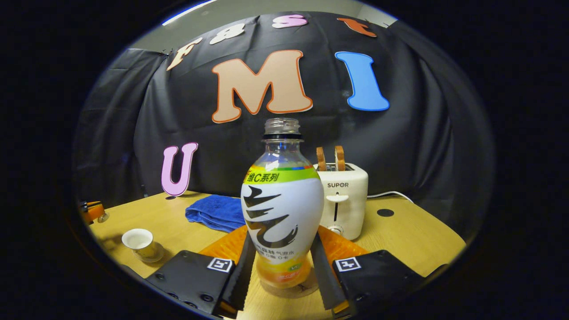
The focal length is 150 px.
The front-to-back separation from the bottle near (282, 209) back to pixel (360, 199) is 15.2 centimeters.
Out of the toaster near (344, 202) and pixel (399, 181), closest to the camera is the toaster near (344, 202).
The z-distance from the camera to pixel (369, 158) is 45.4 centimeters.
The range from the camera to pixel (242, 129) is 53.0 centimeters.
